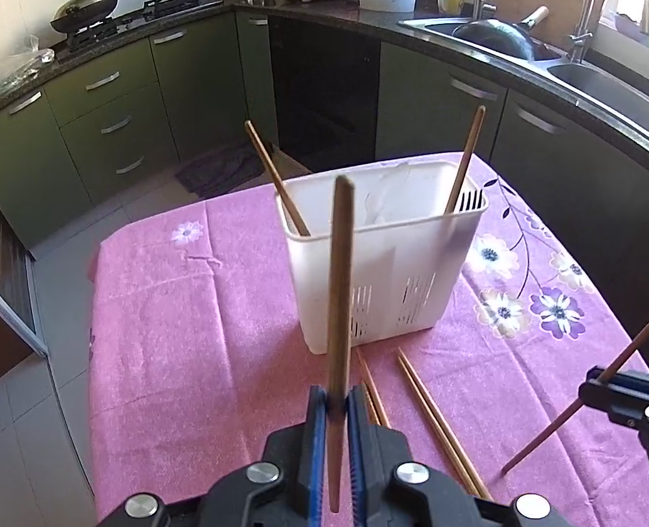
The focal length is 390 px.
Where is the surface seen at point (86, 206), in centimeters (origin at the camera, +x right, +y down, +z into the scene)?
(-111.2, -29.3, 155.8)

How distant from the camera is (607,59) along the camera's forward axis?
84.5cm

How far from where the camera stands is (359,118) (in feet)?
3.958

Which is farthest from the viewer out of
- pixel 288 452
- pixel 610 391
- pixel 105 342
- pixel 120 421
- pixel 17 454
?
pixel 17 454

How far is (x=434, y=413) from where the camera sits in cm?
30.9

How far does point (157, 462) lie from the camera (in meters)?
0.285

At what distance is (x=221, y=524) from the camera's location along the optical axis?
56 mm

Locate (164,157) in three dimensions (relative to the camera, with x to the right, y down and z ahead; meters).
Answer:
(-0.762, -0.520, 1.698)

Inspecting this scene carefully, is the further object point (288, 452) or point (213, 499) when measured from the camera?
point (288, 452)

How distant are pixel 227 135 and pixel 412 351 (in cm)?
176.4

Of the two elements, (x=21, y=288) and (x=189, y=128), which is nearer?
(x=21, y=288)

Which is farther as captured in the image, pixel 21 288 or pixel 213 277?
pixel 21 288

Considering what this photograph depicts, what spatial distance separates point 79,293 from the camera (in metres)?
1.347

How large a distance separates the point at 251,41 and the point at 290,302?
149.1 centimetres

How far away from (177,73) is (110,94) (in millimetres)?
311

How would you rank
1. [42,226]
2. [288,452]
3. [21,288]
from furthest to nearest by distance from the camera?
[42,226] > [21,288] > [288,452]

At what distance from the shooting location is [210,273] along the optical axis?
0.430 m

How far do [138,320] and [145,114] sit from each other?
4.744 ft

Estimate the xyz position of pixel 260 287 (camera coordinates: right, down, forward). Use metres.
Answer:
(-0.069, 0.025, 0.414)

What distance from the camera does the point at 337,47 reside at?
1.093 meters

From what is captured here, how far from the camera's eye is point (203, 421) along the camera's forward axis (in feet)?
1.026

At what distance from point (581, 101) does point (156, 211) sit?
65.51 inches

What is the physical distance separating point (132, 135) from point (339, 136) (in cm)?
92.8
